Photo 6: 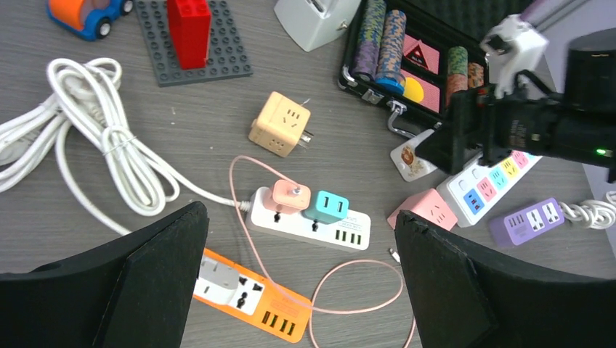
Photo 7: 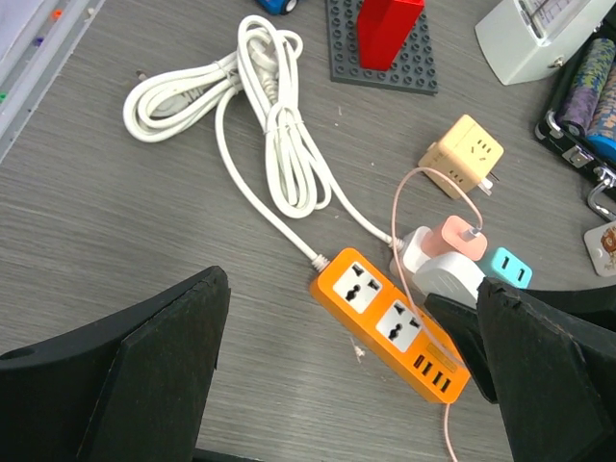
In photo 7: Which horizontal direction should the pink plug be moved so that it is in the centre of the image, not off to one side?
Left
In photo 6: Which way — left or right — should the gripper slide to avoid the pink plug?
Left
